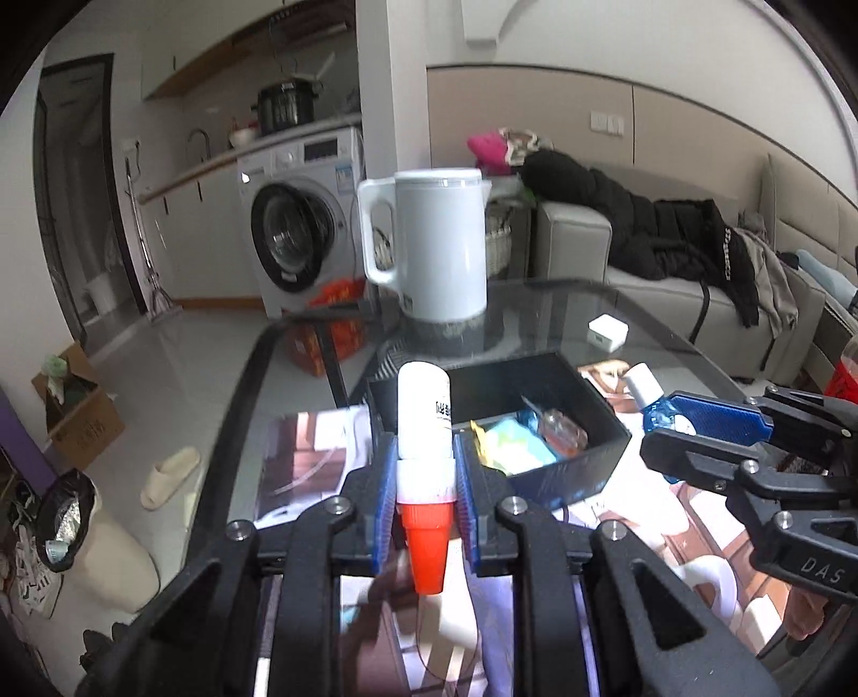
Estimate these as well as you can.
Order the white charger cube @ x=609, y=332 and the black box @ x=483, y=390 by distance to the camera: which is closest?

the black box

Any idea how wide the white kettle @ x=436, y=276 is?

18.2 cm

